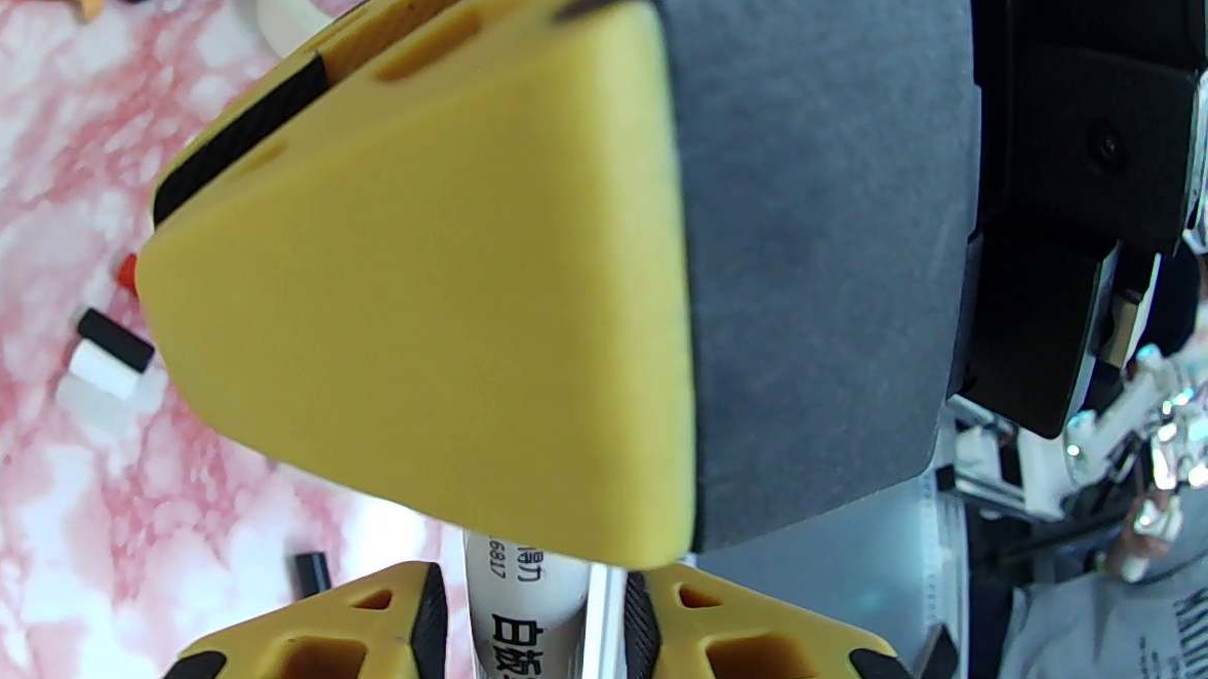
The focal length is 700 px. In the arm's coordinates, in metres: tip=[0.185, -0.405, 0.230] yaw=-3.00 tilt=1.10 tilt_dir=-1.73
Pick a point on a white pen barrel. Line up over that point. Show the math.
White pen barrel: pixel (515, 644)
Spot straight below the gripper: (497, 567)
Gap right in the picture ≈ 0.000 m
Gap up in the picture ≈ -0.011 m
Picture right, in the arm's axes = (cos(yaw), sin(yaw)) = (cos(-3.00), sin(-3.00)) = (-0.990, -0.141)
Picture up, in the arm's axes = (-sin(yaw), cos(yaw)) = (0.141, -0.990)
Move = gap right × picture right + gap up × picture up = 0.000 × (-0.990, -0.141) + (-0.011) × (0.141, -0.990) = (-0.002, 0.011) m
New position = tip + move = (0.185, -0.405) + (-0.002, 0.011) = (0.183, -0.394) m
Distance to move = √((-0.002)² + 0.011²) = 0.011 m
Lined up already (within 0.02 m)? 0.011 < 0.02, so yes
